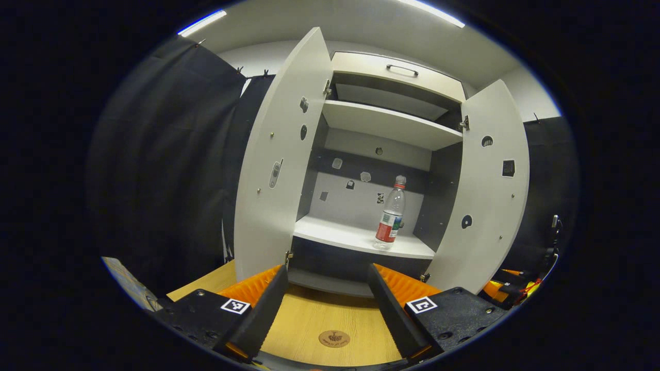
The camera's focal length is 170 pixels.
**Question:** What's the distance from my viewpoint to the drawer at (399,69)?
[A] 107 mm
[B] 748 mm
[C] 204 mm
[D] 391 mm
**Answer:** D

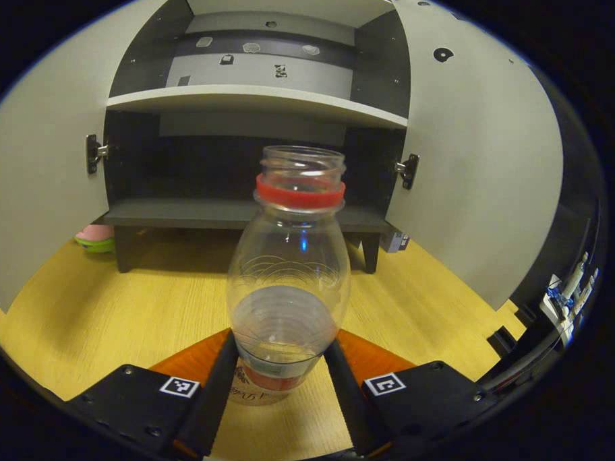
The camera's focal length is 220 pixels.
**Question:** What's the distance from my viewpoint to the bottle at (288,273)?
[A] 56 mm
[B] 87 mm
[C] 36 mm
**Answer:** B

